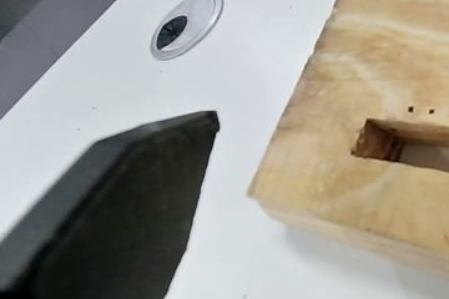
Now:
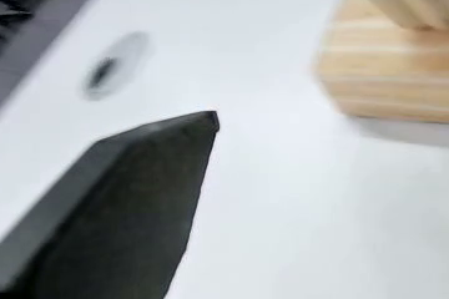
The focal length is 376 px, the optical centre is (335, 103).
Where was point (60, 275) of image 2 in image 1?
on the gripper
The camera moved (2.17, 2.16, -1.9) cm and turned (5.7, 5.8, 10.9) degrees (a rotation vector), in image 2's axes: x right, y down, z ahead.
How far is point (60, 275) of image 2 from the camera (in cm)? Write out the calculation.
Same point in image 1: it moves with the camera, so can't triangulate
Depth ~ 4.9 cm
